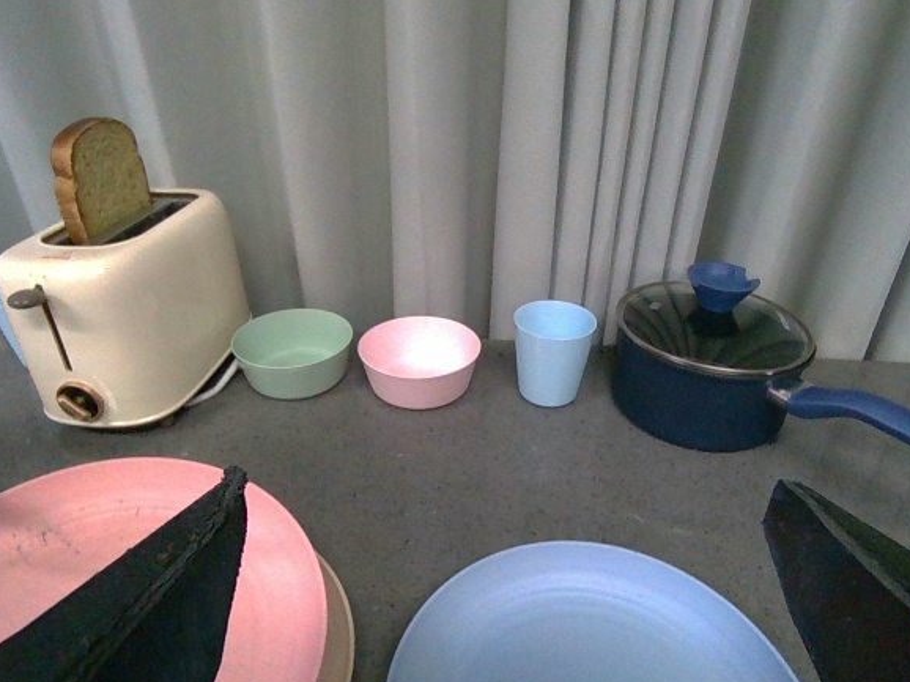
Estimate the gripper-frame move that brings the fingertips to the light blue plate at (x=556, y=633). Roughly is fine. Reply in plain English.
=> For the jaws to reach the light blue plate, they need to travel 56 millimeters to the right, 269 millimeters down and 171 millimeters forward.
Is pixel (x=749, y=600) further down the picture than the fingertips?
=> Yes.
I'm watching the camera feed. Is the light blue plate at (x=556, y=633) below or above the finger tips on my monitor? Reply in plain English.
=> In the photo, the light blue plate at (x=556, y=633) is below the finger tips.
